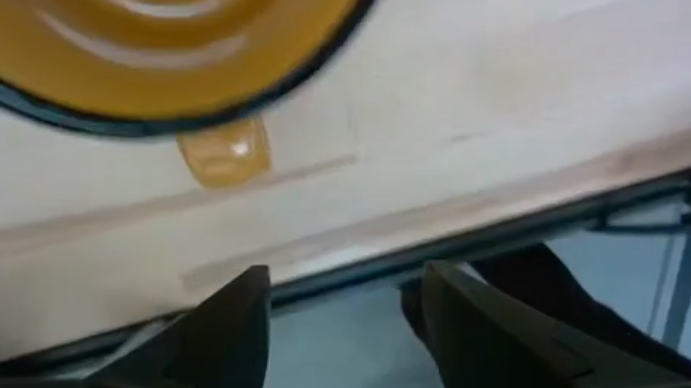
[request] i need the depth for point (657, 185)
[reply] roughly 28.3 cm
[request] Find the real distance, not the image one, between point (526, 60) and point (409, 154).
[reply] roughly 6.6 cm
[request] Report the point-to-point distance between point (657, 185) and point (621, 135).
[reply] roughly 4.6 cm
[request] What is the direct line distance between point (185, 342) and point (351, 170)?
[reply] roughly 16.9 cm
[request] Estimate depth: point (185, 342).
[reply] roughly 6.6 cm
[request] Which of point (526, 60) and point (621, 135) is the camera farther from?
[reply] point (621, 135)
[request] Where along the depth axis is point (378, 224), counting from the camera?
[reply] roughly 25.0 cm
